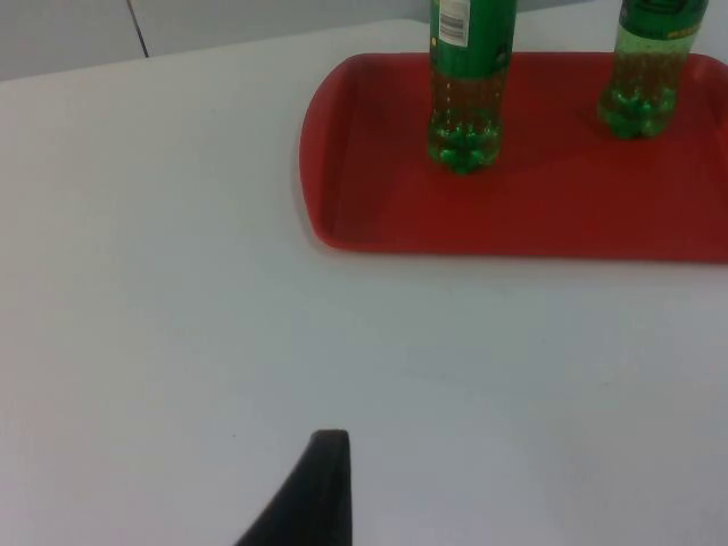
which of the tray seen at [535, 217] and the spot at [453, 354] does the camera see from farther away The tray seen at [535, 217].
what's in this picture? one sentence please two green bottles stand in a red tray on a white table, with part of a dark gripper showing at the bottom.
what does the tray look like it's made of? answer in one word plastic
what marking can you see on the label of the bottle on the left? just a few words a white barcode patch
